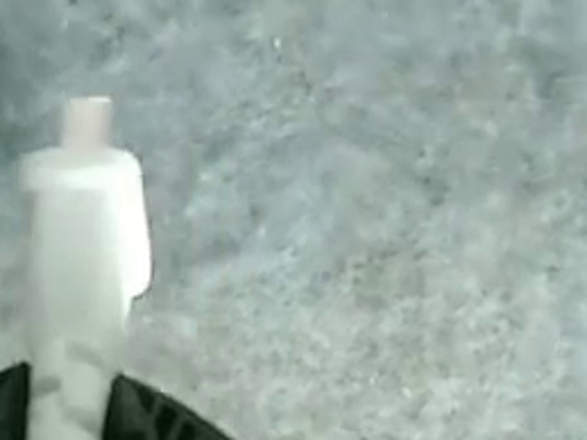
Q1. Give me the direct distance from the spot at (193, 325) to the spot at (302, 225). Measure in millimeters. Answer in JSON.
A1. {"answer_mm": 24}

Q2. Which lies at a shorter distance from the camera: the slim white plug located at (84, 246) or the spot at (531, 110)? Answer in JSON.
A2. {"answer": "slim white plug located at (84, 246)"}

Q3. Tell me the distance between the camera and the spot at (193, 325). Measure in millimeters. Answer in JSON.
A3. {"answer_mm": 169}

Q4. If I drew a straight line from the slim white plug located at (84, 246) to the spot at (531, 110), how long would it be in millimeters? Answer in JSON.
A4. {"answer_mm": 81}

